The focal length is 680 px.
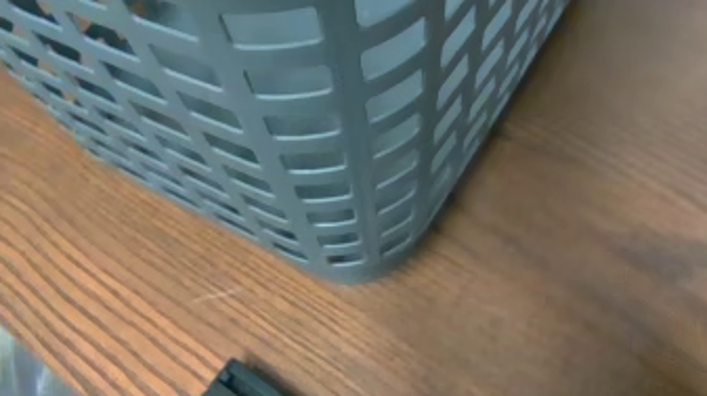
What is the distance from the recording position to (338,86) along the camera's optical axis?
19.5 cm

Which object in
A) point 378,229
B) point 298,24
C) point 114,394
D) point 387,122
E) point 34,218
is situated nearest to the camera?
point 298,24

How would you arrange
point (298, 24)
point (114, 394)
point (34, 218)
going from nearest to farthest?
point (298, 24), point (114, 394), point (34, 218)

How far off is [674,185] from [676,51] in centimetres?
10.4

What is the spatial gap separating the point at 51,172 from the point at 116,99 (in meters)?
0.21

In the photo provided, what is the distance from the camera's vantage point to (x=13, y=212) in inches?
16.83

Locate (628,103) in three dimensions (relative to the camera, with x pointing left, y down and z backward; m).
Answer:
(-0.166, -0.057, -0.415)

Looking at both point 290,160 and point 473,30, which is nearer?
point 473,30

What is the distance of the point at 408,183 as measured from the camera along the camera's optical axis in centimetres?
27.6

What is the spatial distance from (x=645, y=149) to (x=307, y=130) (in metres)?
0.25

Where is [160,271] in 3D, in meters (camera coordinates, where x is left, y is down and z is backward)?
(0.111, 0.043, -0.391)

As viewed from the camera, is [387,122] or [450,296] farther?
[450,296]

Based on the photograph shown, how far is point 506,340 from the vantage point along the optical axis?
0.34 meters

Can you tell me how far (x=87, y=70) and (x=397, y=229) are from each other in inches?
5.70

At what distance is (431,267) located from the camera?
37.0 centimetres

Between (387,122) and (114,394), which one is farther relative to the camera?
(114,394)

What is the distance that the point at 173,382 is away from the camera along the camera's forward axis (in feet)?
1.16

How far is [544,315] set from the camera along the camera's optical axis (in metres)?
0.35

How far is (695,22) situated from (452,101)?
0.27 metres

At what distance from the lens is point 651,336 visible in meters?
0.34

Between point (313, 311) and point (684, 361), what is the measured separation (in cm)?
18.7

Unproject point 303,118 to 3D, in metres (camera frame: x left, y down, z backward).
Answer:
(0.015, -0.024, -0.207)

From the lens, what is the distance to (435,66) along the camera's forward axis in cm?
22.4
